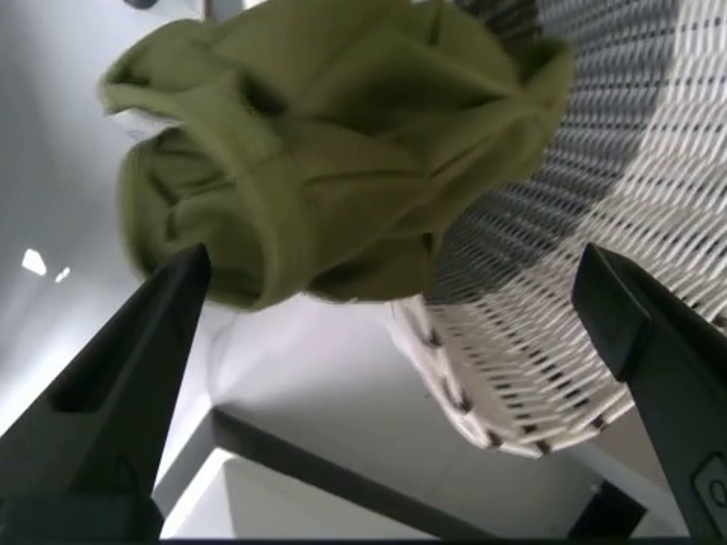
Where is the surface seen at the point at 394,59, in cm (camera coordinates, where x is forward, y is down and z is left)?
(13.6, -5.9, -0.8)

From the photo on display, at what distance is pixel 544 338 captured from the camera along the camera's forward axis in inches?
12.66

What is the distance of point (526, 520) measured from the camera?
0.932m

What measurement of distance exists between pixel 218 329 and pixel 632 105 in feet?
1.680

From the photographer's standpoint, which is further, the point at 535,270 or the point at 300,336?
the point at 300,336

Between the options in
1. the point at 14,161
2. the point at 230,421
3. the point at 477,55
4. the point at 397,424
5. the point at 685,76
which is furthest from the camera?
the point at 397,424

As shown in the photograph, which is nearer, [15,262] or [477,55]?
[477,55]

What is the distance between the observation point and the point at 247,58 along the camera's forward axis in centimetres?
14.1

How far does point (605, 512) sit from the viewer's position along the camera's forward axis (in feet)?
3.085

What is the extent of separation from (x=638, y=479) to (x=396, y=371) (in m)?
0.403

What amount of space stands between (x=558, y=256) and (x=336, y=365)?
40.4 centimetres

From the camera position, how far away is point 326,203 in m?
0.127

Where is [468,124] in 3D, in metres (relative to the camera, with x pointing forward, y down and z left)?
(0.137, -0.041, -0.029)

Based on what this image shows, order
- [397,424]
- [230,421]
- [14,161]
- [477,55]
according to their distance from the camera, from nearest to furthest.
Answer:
[477,55] → [14,161] → [230,421] → [397,424]

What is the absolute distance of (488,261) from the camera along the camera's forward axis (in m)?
0.415

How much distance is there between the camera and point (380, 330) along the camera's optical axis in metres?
0.710

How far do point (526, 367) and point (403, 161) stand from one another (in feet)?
0.706

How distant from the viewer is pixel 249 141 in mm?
125

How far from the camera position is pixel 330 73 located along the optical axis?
13.7 centimetres

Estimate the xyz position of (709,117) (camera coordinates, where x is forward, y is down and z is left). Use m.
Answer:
(0.331, -0.105, -0.234)

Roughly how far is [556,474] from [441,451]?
28.0 centimetres

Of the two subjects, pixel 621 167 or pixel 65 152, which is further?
pixel 65 152

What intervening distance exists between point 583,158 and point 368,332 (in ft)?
1.275
